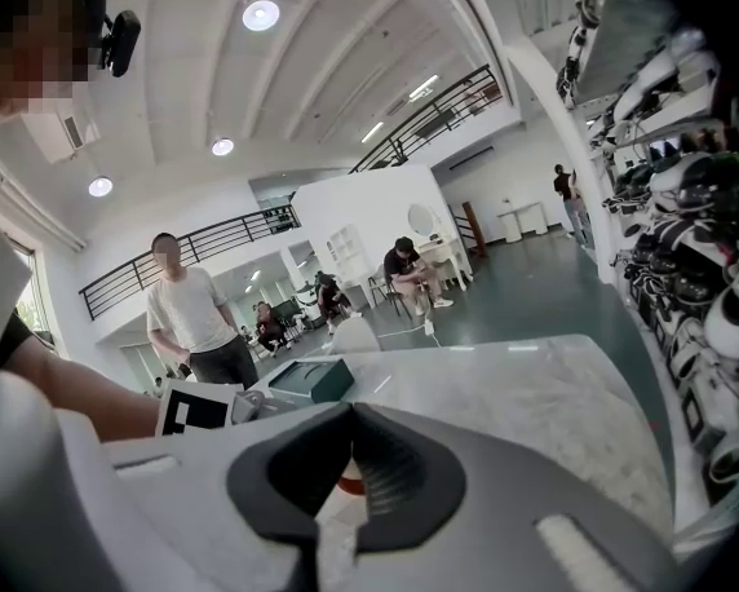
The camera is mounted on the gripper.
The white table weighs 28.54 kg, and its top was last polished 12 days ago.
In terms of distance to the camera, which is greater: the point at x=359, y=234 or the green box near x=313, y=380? the point at x=359, y=234
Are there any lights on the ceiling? Yes, there are several lights on the ceiling.
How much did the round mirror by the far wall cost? The photo can't show what the mirror cost.
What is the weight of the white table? The white table weighs 28.54 kg.
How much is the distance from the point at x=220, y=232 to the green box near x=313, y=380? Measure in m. 5.42 meters
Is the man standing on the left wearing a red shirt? No, his shirt is white.
